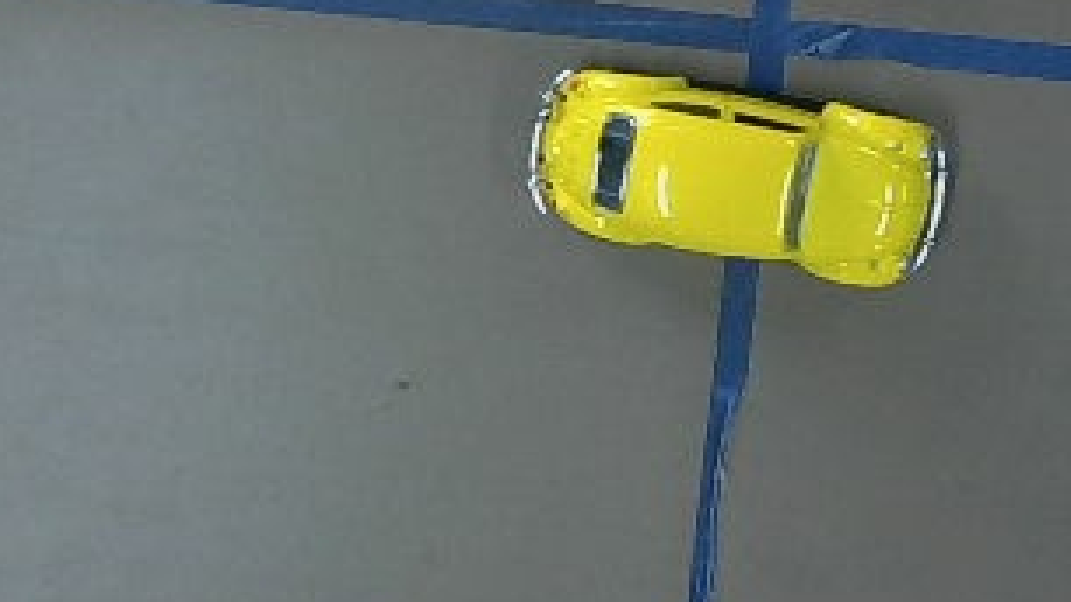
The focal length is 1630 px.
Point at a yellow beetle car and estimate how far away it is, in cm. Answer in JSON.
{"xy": [642, 159], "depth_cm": 43.0}
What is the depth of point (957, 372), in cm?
47.1
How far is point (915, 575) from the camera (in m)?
0.48
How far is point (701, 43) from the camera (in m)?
0.46
